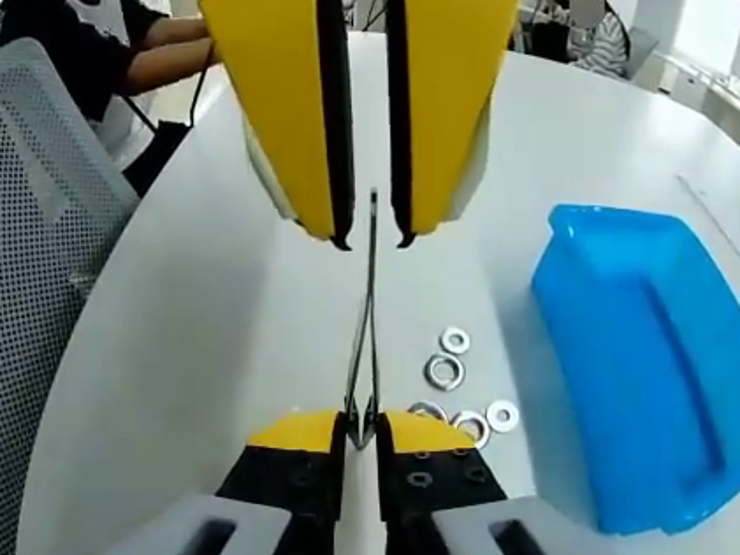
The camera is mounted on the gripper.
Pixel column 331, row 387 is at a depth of 16.1 centimeters.
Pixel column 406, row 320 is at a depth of 18.8 centimeters.
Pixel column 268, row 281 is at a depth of 19.7 centimeters.
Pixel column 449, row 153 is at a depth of 4.8 centimeters.
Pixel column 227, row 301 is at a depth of 18.6 centimeters.
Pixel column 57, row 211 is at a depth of 17.5 centimeters.
